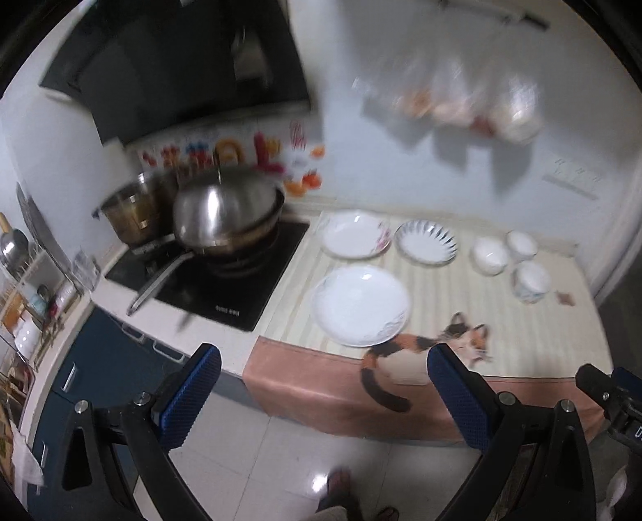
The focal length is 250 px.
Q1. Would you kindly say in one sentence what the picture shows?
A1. The picture shows a kitchen with metal pots on a black cooktop, next to plates and small white dishes on a cat-patterned cover, with robotic grippers in the foreground.

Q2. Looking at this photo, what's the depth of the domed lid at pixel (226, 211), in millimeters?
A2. 551 mm

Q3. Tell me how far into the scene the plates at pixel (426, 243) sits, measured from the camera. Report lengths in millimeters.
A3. 690 mm

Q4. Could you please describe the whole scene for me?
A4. This is a kitchen seen from above, with metal cookware on a black cooktop beneath a dark range hood. To the right, plates and small white bowls or cups sit on a covered surface decorated with a calico cat. Black gripper arms with blue pads reach in from the bottom, and clear plastic bags hang on the wall.

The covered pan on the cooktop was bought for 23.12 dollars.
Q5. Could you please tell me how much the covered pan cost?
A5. 23.12 dollars

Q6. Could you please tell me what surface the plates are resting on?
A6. They are on a striped cream and pinkish-brown cover with a cat design.

